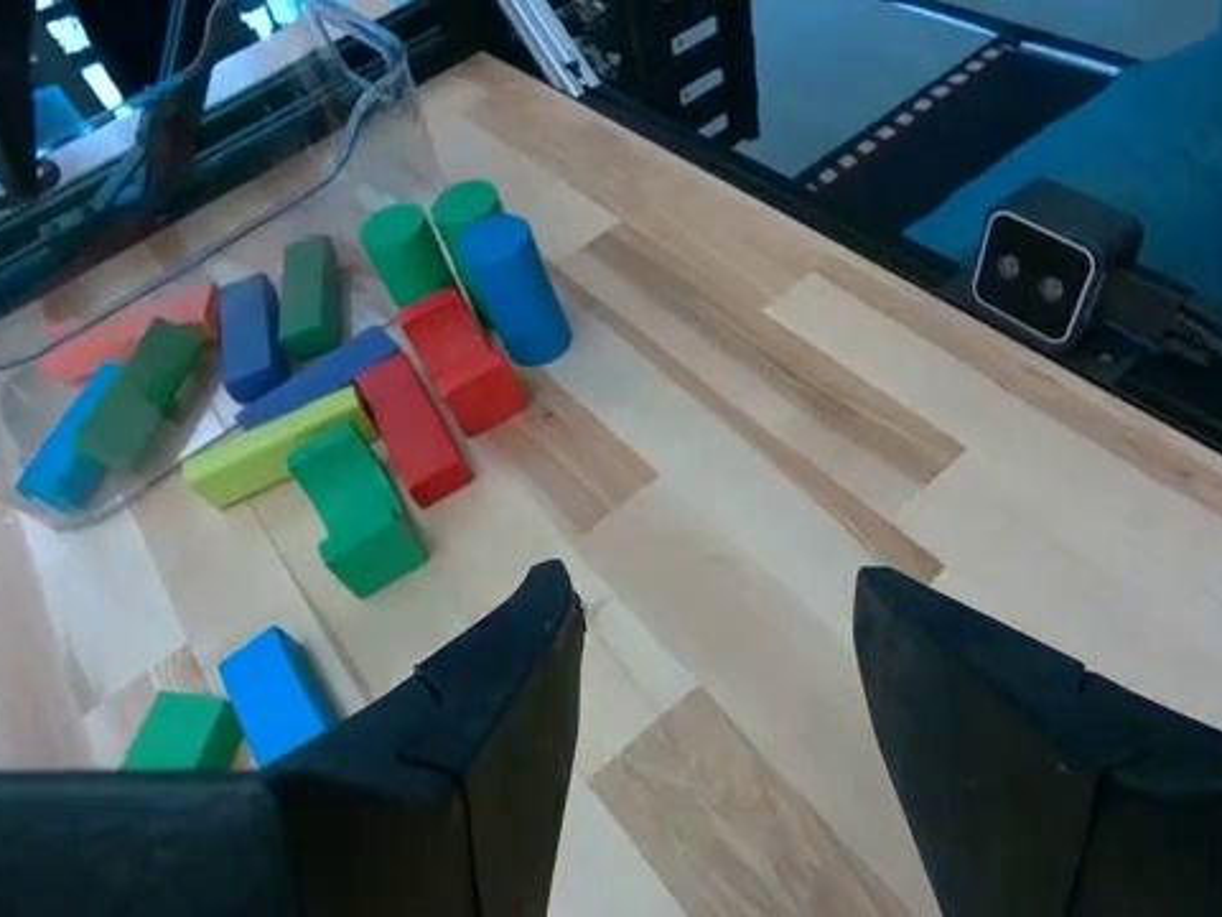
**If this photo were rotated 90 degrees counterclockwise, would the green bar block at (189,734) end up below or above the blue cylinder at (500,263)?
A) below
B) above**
A

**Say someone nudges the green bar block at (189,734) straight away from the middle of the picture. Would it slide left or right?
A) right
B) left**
B

